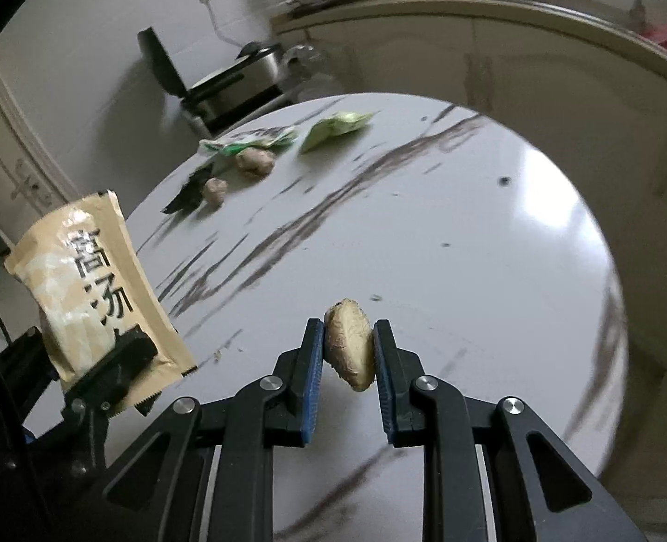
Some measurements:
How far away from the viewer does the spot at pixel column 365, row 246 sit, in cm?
about 18.4 cm
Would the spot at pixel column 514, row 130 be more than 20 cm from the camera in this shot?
yes
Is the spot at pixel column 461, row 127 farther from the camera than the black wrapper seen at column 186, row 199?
no
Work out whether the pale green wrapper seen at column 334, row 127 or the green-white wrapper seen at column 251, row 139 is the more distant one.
the green-white wrapper
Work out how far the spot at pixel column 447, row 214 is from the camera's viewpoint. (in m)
about 0.176 m
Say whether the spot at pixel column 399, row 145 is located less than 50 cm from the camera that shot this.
yes
